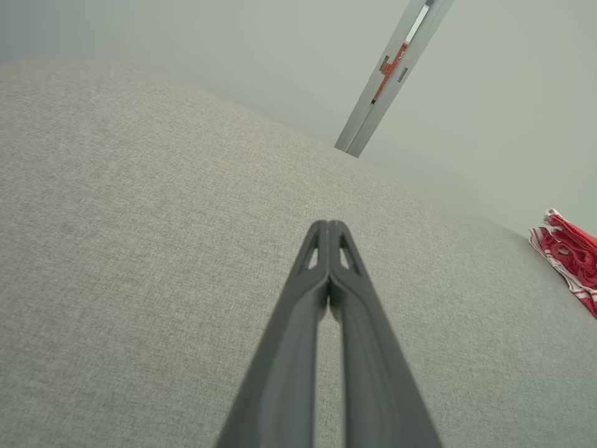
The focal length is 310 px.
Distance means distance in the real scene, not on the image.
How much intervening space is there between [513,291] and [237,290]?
350mm

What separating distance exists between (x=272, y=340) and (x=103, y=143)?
291 mm

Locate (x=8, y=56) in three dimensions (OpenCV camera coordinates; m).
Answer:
(-0.717, -0.411, 0.734)

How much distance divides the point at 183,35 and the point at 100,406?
29.89 inches

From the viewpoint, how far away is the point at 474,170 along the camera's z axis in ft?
2.72

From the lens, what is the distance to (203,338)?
194 millimetres

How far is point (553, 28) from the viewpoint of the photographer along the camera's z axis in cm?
60.1

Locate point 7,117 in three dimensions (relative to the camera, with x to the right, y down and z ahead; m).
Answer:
(-0.254, -0.093, 0.263)

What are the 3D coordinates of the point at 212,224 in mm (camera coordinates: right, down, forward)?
(-71, 0, 256)

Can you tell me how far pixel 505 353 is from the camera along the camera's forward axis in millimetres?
281

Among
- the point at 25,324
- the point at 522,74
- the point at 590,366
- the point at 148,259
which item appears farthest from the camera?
the point at 522,74

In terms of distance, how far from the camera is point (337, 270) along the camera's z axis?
80 millimetres

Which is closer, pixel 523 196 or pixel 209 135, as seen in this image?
pixel 209 135

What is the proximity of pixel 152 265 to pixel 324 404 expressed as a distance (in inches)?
5.74

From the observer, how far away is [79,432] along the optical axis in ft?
0.49

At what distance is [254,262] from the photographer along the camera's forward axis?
24.4cm

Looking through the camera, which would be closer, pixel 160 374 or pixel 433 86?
pixel 160 374

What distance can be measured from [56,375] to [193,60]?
0.74 metres

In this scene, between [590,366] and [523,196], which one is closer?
[590,366]

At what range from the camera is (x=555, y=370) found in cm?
29.2

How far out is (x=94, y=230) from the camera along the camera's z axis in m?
0.21

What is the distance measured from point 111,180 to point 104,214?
0.04 metres

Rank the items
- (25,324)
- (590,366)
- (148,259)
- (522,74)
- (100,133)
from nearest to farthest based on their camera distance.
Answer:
(25,324), (148,259), (100,133), (590,366), (522,74)
